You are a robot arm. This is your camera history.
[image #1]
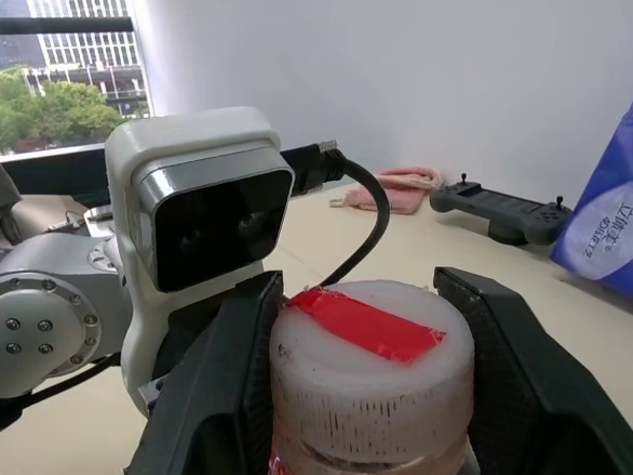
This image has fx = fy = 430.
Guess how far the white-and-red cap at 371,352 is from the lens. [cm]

7.4 centimetres

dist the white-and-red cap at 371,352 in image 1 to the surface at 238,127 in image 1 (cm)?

7.8 centimetres

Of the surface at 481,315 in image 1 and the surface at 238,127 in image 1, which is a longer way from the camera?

the surface at 238,127 in image 1

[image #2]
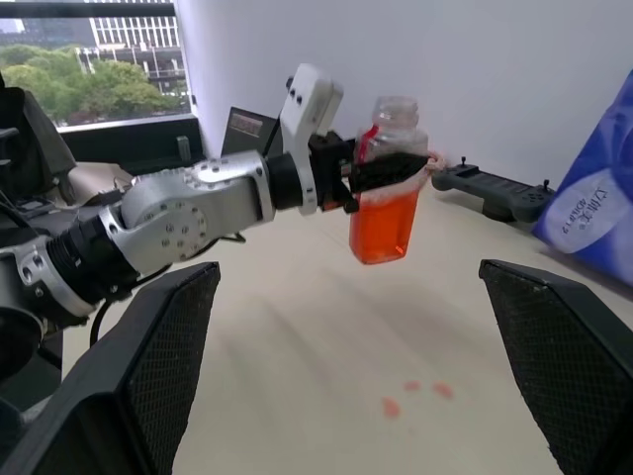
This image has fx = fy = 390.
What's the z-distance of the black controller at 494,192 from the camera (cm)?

66.1 centimetres

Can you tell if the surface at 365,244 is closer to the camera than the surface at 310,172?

nope

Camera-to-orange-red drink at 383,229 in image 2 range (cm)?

39.4 centimetres

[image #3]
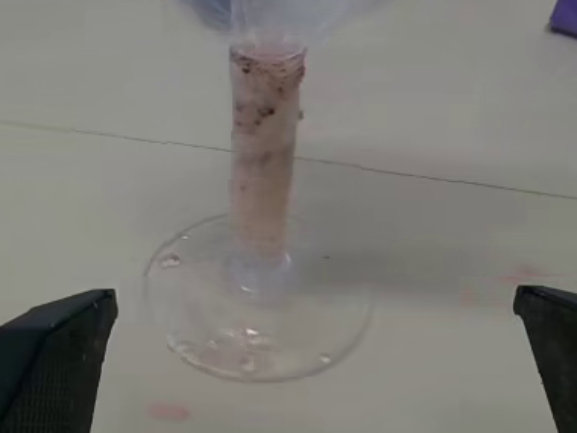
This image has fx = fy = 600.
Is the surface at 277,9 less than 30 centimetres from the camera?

yep

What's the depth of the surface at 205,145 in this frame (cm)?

25.5 centimetres

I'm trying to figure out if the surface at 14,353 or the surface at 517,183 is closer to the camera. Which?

the surface at 14,353

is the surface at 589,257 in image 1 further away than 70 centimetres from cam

nope

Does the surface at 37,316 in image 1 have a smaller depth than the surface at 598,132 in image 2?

yep

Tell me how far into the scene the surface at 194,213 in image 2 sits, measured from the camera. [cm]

29.1 centimetres

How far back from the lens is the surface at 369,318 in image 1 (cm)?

8.1 centimetres

